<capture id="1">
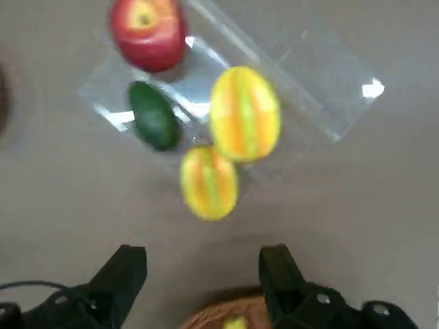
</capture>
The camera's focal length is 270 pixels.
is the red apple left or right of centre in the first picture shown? Left.
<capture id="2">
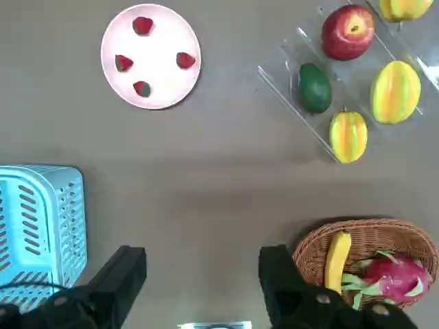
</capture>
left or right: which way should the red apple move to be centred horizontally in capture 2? Left.
